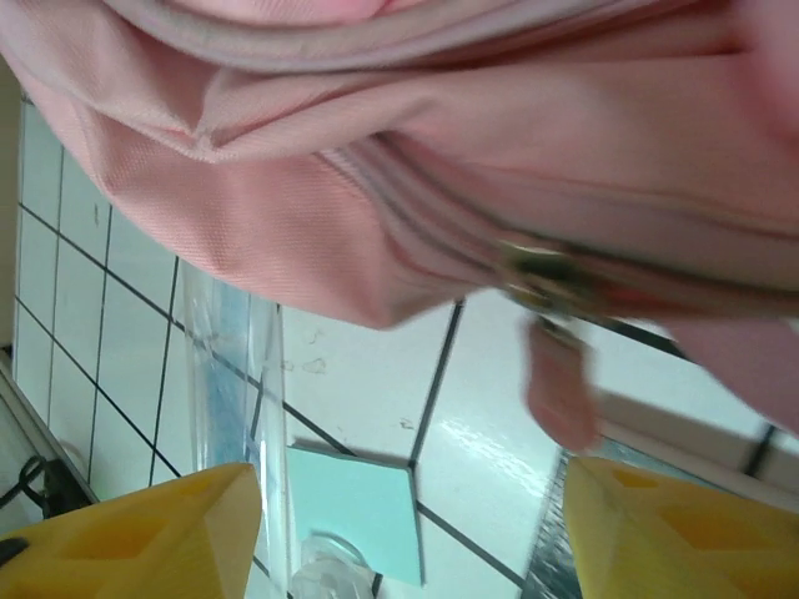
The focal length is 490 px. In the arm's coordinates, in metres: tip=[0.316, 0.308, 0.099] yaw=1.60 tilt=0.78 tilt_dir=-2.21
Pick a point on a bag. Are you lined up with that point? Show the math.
Bag: pixel (259, 144)
Going straight down, the gripper lands at: (570, 403)
Error right in the image ≈ -0.024 m
Error up in the image ≈ 0.067 m
Image right, in the arm's axes = (cos(yaw), sin(yaw)) = (cos(1.60), sin(1.60)) = (-0.029, 1.000)
Image up, in the arm's axes = (-sin(yaw), cos(yaw)) = (-1.000, -0.029)
Move = error right × image right + error up × image up = -0.024 × (-0.029, 1.000) + 0.067 × (-1.000, -0.029) = (-0.066, -0.026) m
New position = tip + move = (0.316, 0.308) + (-0.066, -0.026) = (0.250, 0.282) m
Length of the move = √((-0.066)² + (-0.026)²) = 0.071 m
Lined up (within 0.02 m)? 0.071 ≥ 0.02, so no
